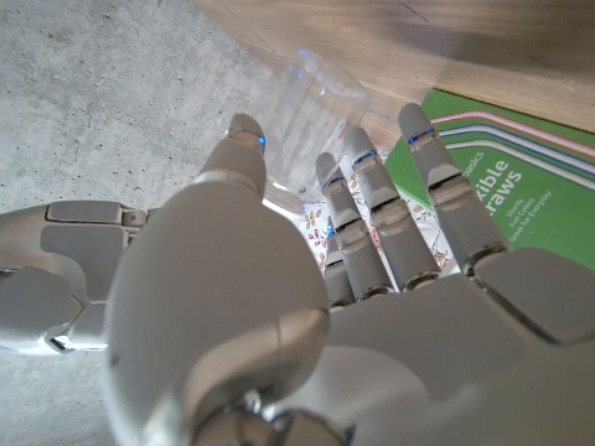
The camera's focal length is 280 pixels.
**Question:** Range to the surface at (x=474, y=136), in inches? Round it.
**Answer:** ~7 in

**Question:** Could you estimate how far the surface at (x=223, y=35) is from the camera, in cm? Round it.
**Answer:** ~64 cm

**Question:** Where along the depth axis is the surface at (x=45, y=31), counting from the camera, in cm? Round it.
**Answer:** ~52 cm

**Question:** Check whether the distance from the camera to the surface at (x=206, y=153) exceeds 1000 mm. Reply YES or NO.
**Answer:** NO

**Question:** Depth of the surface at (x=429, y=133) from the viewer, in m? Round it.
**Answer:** ~0.12 m

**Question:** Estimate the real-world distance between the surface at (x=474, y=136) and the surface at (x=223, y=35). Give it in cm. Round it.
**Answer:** ~63 cm

